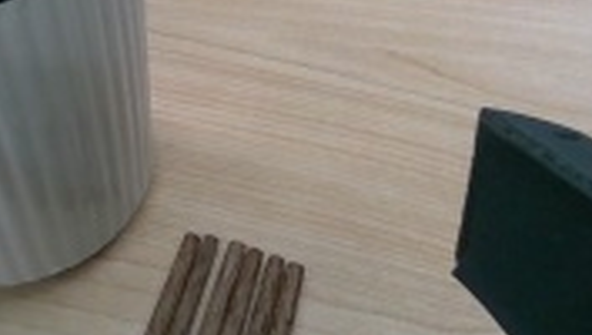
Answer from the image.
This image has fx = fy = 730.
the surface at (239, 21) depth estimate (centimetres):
26.3
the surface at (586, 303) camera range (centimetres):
8.5
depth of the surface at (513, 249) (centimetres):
9.5
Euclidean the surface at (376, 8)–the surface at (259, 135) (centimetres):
7.6
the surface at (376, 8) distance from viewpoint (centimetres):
27.3
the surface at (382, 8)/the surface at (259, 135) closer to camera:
surface at (259, 135)
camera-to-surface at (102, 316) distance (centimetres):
18.6
